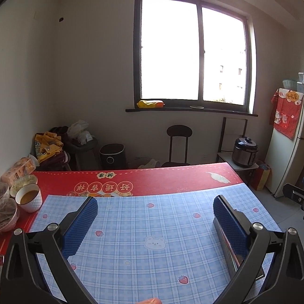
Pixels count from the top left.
range to the chair at (179, 131): 1.36 meters.
the rice cooker at (244, 152) camera range: 1.20 meters.
distance camera to the red cloth at (155, 182): 0.66 meters.
